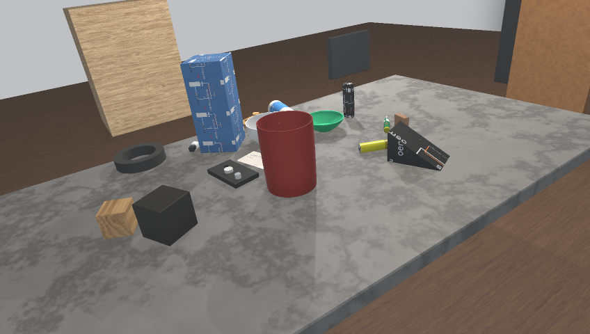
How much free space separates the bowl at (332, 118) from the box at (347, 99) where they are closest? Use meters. ~0.043 meters.
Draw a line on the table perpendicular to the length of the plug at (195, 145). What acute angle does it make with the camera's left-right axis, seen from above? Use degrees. ~12 degrees.
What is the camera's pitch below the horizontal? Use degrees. ~28 degrees.
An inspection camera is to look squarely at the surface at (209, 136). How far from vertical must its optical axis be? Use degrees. ~90 degrees.
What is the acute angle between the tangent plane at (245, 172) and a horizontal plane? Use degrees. ~1 degree.
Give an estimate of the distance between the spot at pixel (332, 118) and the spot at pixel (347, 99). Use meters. ~0.066 meters.
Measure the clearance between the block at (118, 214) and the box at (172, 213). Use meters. ~0.021 meters.
